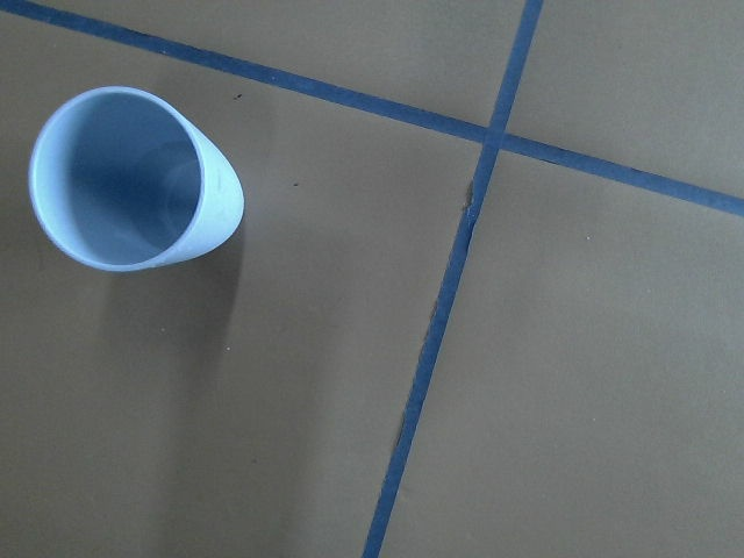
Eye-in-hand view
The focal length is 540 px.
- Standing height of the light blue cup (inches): 4.1
